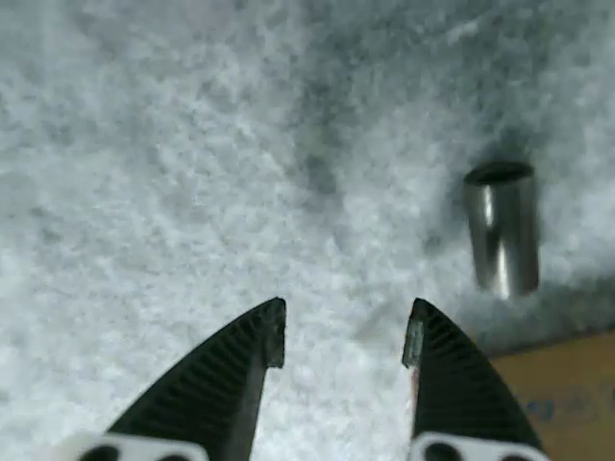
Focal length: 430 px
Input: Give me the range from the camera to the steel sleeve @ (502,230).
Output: 12.0 centimetres.
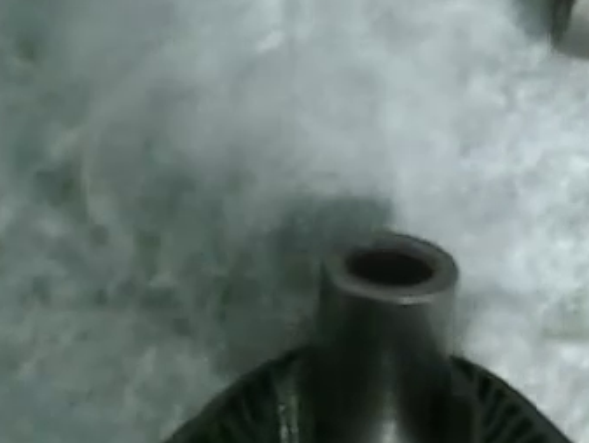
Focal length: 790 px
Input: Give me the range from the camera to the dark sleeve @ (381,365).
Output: 9.8 centimetres.
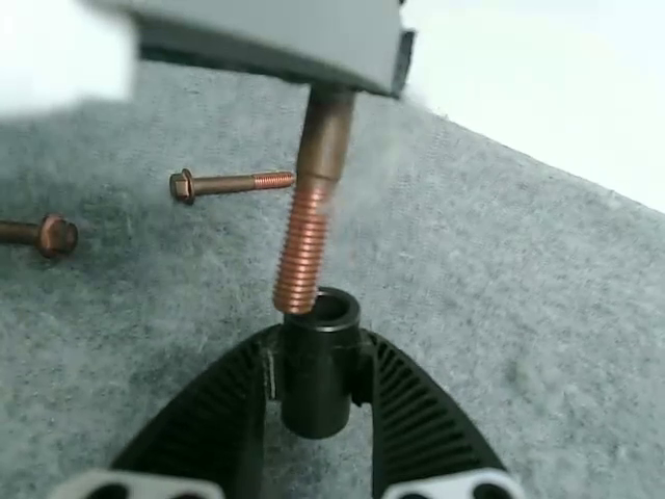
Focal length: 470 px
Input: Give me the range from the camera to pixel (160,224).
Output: 24.8 centimetres.
